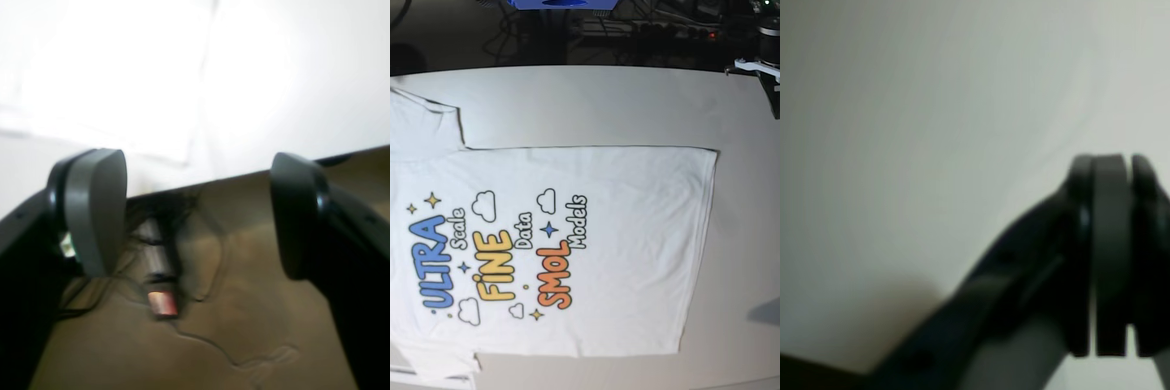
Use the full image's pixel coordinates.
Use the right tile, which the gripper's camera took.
For the point at <1152, 85> versus the point at <805, 154>, closer to the camera is the point at <1152, 85>.
Seen from the camera, the point at <1002, 32> lies at a depth of 12 inches.
In this photo, of the point at <1072, 123> and the point at <811, 195>, the one closer to the camera is the point at <1072, 123>.
